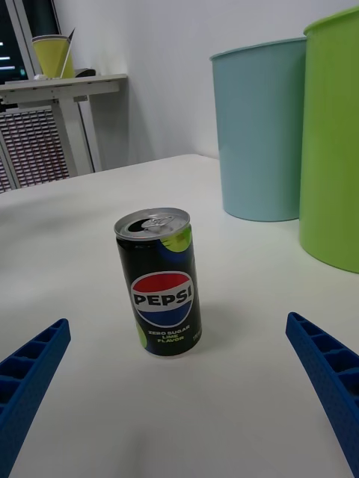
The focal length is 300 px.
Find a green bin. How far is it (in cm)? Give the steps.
Position in the image: (332, 143)
Opposite edges: (329, 16), (329, 264)
Apparent size = 264 - 16 = 248 px
Actual size ≈ 21.8 cm
Depth = focal length · actual size / apparent size = 300 · 21.8 / 248 = 26.4 cm
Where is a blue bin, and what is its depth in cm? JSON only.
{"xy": [258, 128], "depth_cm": 36.7}
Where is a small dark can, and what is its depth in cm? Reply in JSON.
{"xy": [158, 281], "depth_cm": 19.1}
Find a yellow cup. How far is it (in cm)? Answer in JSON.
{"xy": [52, 56], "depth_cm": 156.3}
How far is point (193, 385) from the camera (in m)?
0.198
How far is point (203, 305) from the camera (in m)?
0.273
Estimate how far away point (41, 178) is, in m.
3.224
